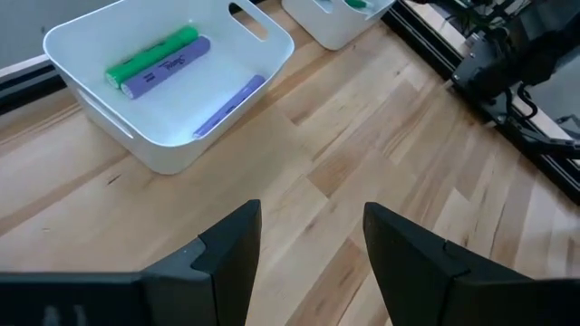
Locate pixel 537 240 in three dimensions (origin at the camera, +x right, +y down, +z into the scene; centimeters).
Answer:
(39.0, 11.9, 46.0)

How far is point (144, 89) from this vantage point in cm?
30.8

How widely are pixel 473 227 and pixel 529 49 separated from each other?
0.288 metres

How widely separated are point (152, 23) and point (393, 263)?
1.106ft

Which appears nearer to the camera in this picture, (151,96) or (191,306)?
(191,306)

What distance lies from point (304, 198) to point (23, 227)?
255 mm

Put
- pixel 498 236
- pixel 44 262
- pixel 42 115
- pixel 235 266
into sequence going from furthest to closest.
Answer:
pixel 498 236 > pixel 42 115 > pixel 44 262 > pixel 235 266

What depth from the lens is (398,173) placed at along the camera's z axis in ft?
1.345

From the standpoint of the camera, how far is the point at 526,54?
452 millimetres

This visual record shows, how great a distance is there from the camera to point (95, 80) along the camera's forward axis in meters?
0.283

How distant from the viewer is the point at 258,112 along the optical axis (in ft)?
1.201

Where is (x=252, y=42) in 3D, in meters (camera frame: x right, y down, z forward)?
(-0.048, -0.148, 0.350)

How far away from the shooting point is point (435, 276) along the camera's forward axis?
0.065m

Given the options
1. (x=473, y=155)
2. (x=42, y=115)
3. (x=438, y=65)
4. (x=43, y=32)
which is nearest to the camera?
(x=42, y=115)

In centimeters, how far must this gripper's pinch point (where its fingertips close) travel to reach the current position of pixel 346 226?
24.6

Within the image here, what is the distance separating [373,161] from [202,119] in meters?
0.230

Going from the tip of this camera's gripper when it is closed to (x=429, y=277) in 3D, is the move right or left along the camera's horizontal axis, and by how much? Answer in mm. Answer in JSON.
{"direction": "right", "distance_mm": 21}

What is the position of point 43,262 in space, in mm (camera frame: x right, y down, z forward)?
(-196, 77, 230)

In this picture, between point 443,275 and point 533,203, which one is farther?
point 533,203

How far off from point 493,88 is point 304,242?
45.0cm

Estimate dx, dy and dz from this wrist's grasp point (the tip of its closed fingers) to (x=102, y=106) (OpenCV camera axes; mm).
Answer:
(-156, -64, 114)

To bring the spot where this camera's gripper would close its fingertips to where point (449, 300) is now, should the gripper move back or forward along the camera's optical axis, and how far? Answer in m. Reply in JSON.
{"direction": "back", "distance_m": 0.049}

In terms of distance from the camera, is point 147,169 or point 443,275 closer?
point 443,275

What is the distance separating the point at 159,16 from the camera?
311 mm

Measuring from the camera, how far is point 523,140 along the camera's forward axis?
0.534 m

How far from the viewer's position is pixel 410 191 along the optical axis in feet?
1.330

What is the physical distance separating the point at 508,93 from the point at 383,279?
1.945ft
